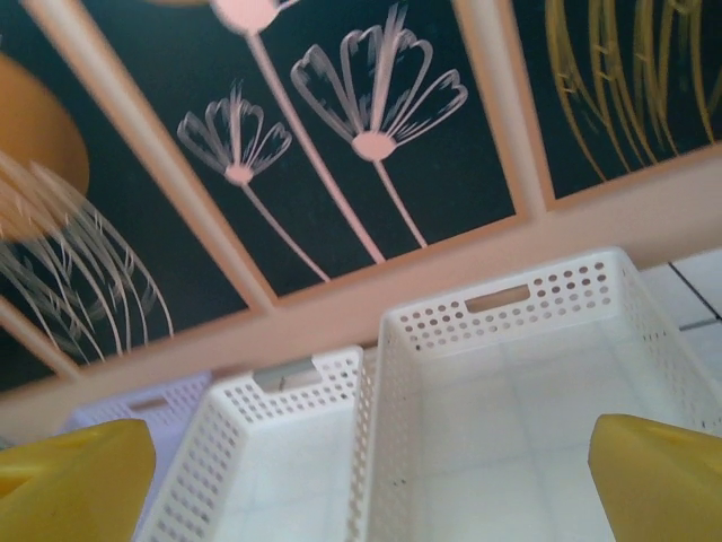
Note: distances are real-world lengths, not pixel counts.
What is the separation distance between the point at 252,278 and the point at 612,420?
0.509 metres

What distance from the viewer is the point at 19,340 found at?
0.642 m

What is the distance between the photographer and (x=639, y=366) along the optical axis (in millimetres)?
410

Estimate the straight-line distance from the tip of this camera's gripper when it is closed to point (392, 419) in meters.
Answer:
0.345

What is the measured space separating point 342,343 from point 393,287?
114 mm

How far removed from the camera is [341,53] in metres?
0.410

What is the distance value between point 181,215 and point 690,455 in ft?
1.720

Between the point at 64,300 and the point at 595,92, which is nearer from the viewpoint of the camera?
the point at 595,92

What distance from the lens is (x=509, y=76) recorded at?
416mm

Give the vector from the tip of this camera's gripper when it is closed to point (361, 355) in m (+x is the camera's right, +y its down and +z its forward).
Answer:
(-0.001, 0.050, 0.381)

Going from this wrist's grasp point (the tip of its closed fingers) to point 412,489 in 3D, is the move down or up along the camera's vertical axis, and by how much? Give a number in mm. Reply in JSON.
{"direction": "down", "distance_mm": 163}

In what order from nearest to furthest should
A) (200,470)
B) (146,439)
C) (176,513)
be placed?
(146,439)
(176,513)
(200,470)

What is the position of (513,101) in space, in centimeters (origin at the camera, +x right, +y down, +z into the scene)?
(14.8, -16.9, 42.9)

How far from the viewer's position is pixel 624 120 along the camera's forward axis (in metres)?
0.434

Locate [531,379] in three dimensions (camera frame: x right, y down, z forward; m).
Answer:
(0.173, 0.105, 0.448)

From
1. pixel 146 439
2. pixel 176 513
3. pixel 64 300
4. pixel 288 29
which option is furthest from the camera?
pixel 64 300

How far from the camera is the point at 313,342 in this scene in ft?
1.997

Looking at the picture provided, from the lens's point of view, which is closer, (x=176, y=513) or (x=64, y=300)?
(x=176, y=513)

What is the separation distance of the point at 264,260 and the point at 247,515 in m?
0.282

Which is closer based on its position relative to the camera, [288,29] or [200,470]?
[288,29]

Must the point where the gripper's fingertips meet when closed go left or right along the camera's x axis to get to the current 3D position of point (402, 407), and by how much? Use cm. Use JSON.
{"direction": "right", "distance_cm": 4.0}

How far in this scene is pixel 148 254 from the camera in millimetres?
547

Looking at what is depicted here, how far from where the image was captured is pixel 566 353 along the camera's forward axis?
454mm

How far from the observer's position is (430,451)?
1.428ft

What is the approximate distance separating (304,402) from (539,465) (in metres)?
0.271

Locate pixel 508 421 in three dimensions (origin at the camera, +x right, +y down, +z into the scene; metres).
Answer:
(0.141, 0.139, 0.424)

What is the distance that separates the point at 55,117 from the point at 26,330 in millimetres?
338
